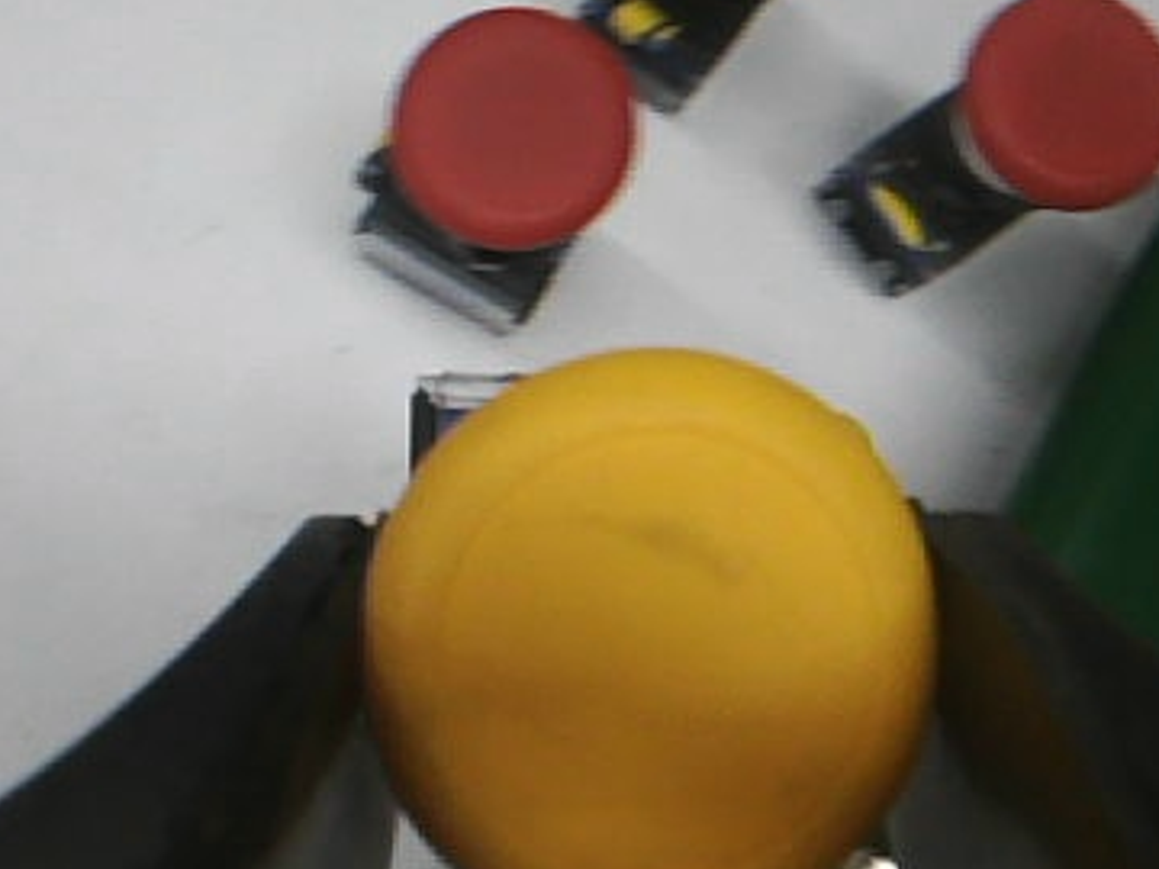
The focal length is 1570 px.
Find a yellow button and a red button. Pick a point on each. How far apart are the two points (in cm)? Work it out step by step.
Yellow button: at (655, 619), depth ≈ 10.3 cm
Red button: at (513, 143), depth ≈ 24.0 cm
Gap in the image plane ≈ 4.6 cm
Depth gap = 24.0 - 10.3 = 13.7 cm
Distance = √(gap in the image plane² + depth gap²) = √(4.6² + 13.7²) = 14.5 cm
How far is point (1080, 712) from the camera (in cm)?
8.8
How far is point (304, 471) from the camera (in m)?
0.297
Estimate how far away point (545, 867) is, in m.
0.100
